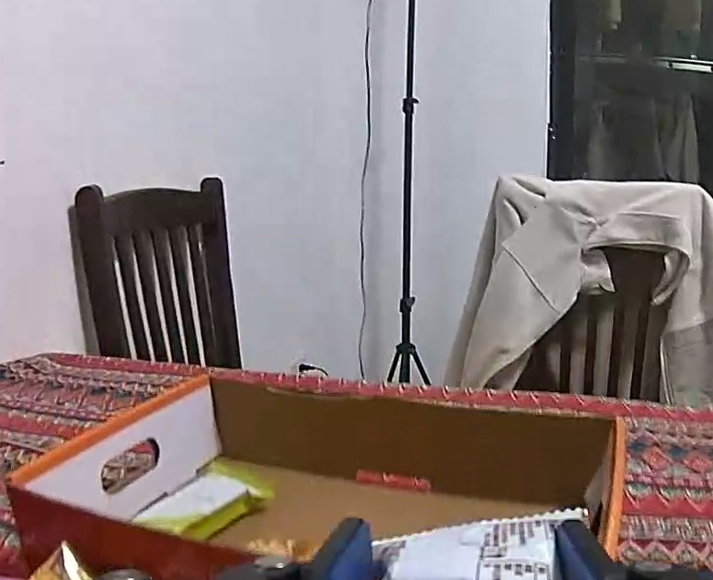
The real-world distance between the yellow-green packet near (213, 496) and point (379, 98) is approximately 159 centimetres.
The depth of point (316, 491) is 49 centimetres.
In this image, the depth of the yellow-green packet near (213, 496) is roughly 43 centimetres.
